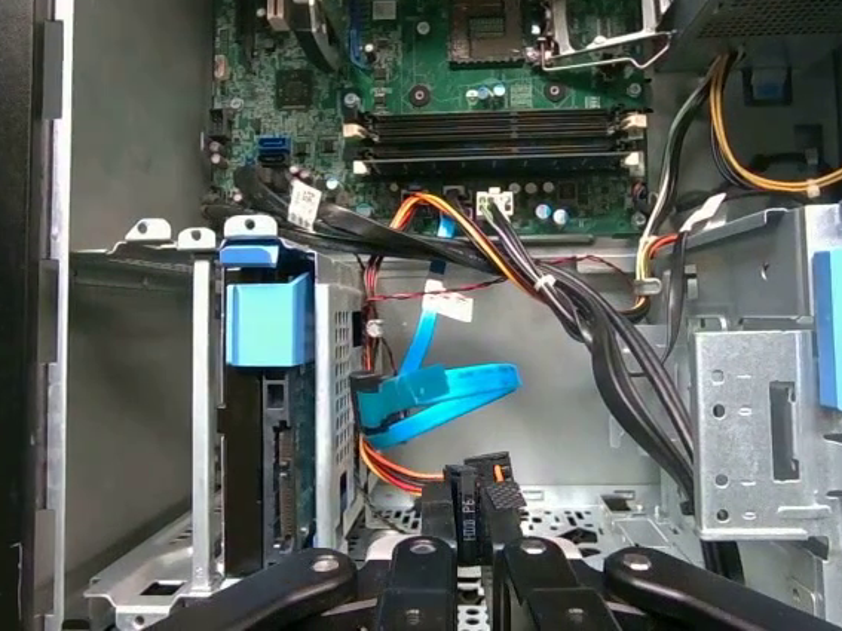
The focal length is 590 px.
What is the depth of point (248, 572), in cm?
18.6
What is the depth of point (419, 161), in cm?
29.6
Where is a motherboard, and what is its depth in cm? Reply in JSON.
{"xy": [412, 85], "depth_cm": 33.1}
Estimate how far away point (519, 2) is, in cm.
32.6
